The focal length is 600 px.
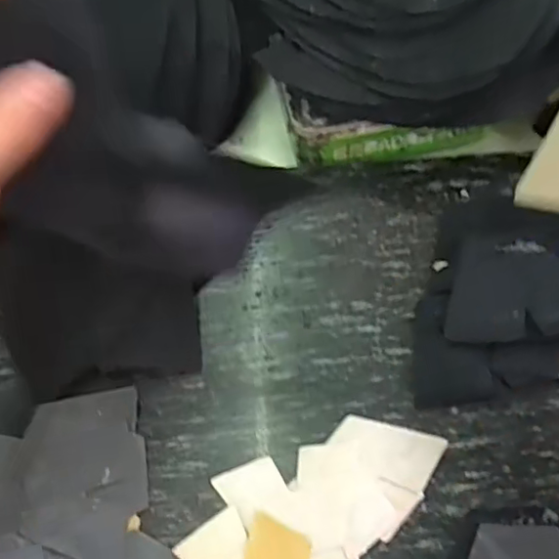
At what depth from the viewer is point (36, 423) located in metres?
0.347

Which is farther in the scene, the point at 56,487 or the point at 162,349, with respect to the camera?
the point at 162,349

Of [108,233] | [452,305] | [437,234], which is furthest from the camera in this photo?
[437,234]

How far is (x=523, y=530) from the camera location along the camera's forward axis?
29.2cm

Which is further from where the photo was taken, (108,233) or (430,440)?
(430,440)

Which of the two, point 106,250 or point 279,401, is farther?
point 279,401

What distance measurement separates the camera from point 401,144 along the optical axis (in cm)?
44.9

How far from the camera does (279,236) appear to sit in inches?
16.13

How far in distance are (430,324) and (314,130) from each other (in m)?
0.157

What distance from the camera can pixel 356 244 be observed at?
40.5 cm

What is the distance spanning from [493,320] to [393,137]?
0.164 m

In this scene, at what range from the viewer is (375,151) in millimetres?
450

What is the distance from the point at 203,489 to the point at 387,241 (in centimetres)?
19.9

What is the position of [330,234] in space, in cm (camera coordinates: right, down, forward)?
(3.5, -2.7, 41.0)

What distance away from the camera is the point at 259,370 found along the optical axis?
0.362 meters

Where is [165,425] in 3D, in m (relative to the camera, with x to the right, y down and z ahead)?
(-0.067, 0.087, 0.346)

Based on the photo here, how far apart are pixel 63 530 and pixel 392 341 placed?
8.53 inches

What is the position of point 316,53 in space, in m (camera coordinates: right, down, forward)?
(0.025, -0.141, 0.417)

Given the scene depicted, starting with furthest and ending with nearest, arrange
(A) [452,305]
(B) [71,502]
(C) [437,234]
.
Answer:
(C) [437,234], (A) [452,305], (B) [71,502]

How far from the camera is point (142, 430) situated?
343mm

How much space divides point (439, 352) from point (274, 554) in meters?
0.151

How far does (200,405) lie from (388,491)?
12.2 centimetres

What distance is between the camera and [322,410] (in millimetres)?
343
